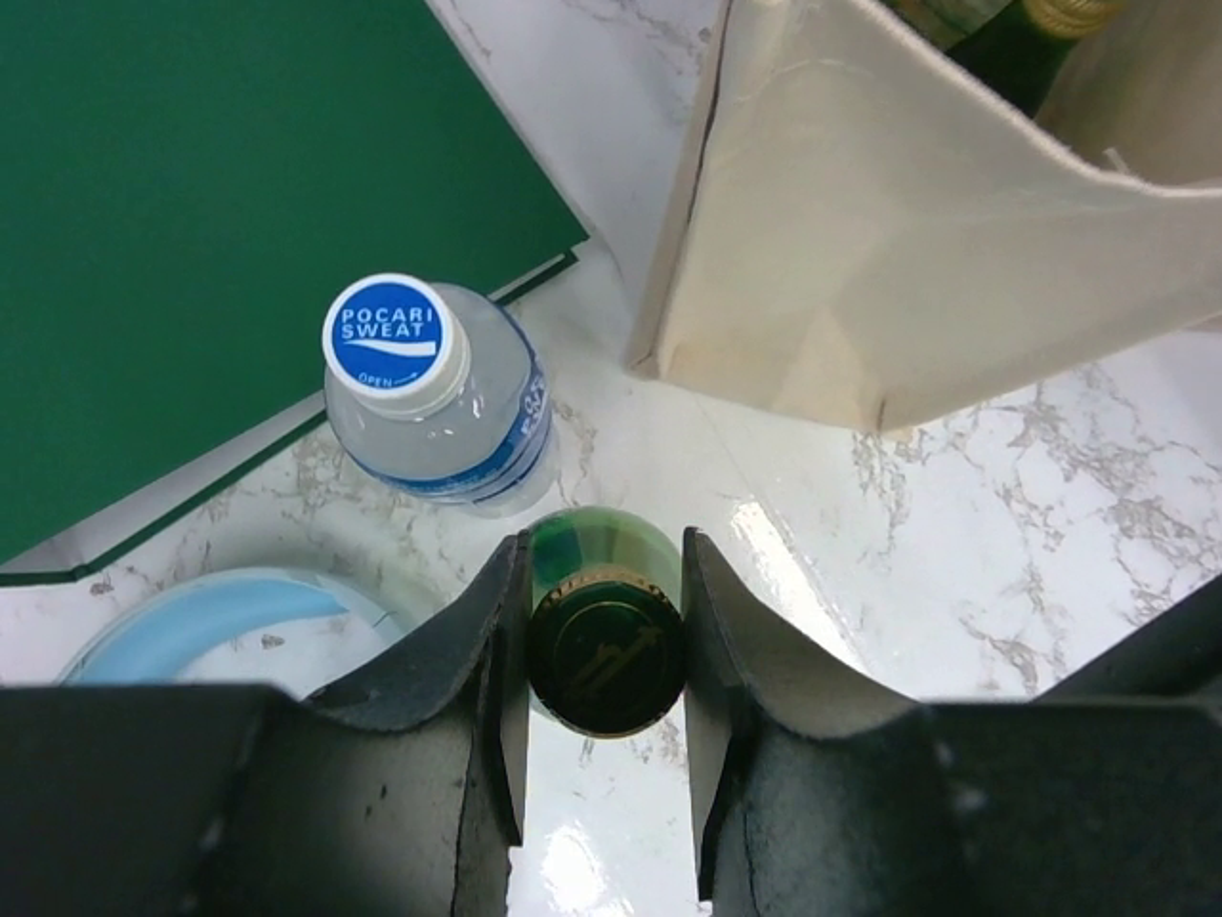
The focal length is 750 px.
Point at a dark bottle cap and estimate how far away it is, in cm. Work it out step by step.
Pixel: (604, 635)
Endpoints: (606, 568), (606, 736)
Size in pixels = 736 - 568 = 168 px
Actual size ≈ 2.7 cm
Distance from the camera = focal length × actual size / size in pixels = 750 × 2.7 / 168 = 12.1 cm
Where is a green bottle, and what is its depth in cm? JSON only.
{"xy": [1016, 52], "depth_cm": 23.8}
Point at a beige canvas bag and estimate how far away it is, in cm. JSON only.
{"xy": [888, 253], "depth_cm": 20.0}
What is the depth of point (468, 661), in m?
0.085
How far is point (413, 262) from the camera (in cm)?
32.7
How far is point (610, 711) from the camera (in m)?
0.119
